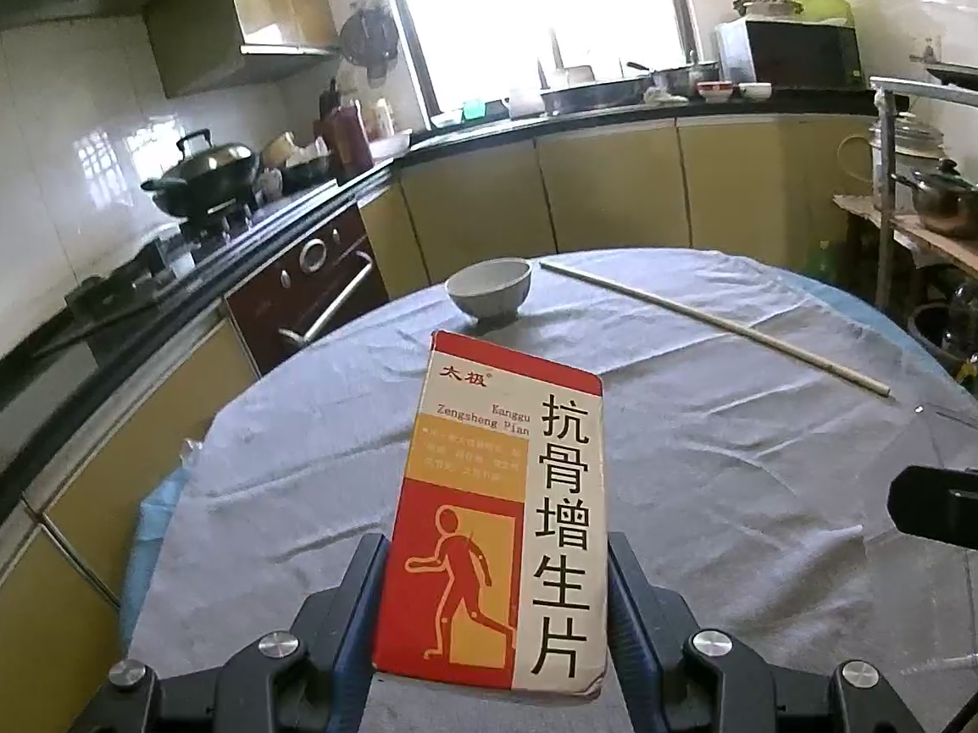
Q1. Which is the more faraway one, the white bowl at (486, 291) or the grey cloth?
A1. The white bowl

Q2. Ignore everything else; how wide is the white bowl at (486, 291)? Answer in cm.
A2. ~10.7 cm

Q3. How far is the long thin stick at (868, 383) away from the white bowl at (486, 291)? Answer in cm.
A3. ~44.0 cm

